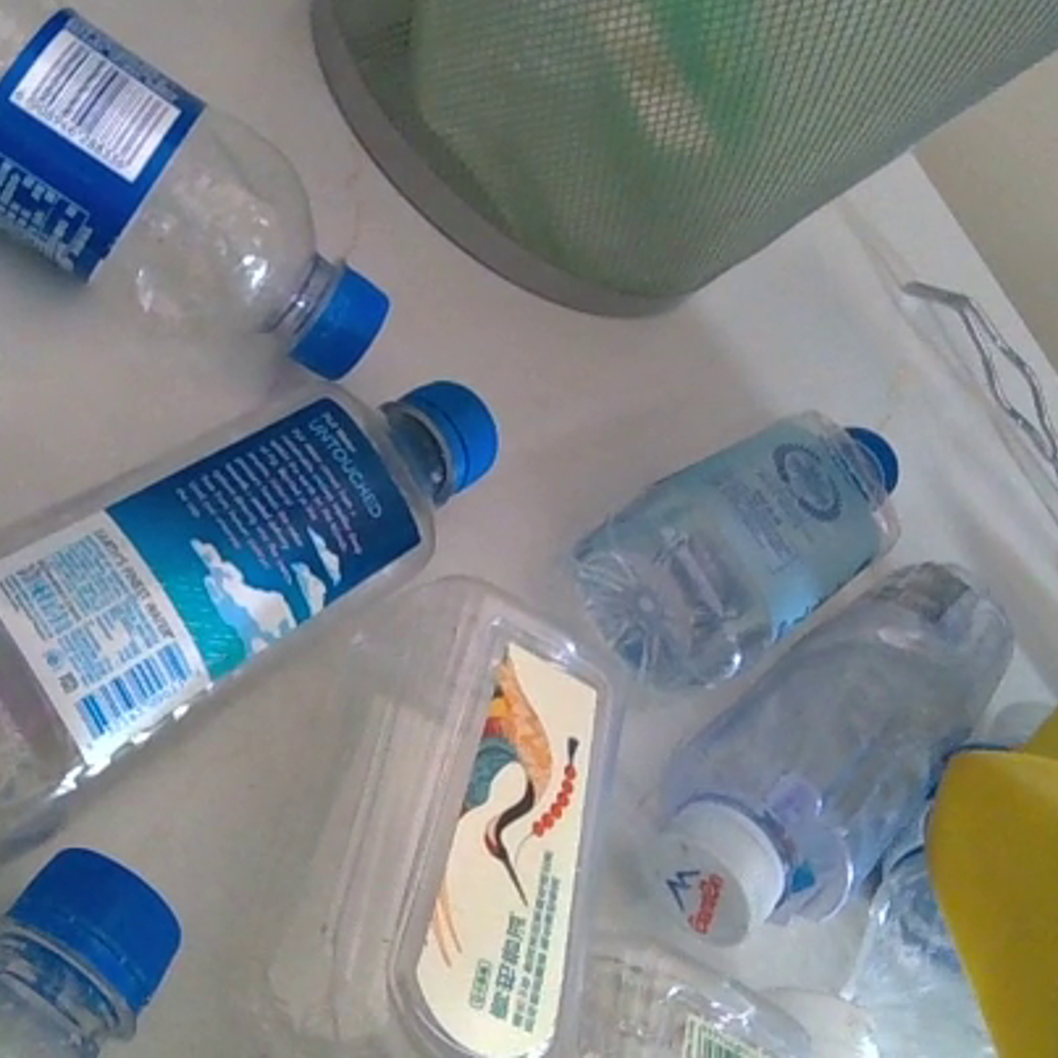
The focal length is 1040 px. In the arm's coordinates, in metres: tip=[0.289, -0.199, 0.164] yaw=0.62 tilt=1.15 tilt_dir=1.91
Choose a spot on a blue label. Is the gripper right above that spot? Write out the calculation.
Blue label: pixel (119, 153)
Where the gripper would land: (63, 967)
Gap right in the picture ≈ -0.024 m, ignoring height (the point only appears right of the landing spot because of the viewpoint)
Gap up in the picture ≈ 0.169 m
Picture right, in the arm's axes = (cos(yaw), sin(yaw)) = (cos(0.62), sin(0.62)) = (0.814, 0.581)
Picture up, in the arm's axes = (-sin(yaw), cos(yaw)) = (-0.581, 0.814)
Move = gap right * picture right + gap up * picture up = -0.024 * (0.814, 0.581) + 0.169 * (-0.581, 0.814) = (-0.118, 0.124) m
Goal = tip + move = (0.289, -0.199) + (-0.118, 0.124) = (0.171, -0.075) m
Distance to move = sqrt((-0.118)^2 + 0.124^2) = 0.171 m
Lined up (within 0.02 m)? 0.171 >= 0.02, so no
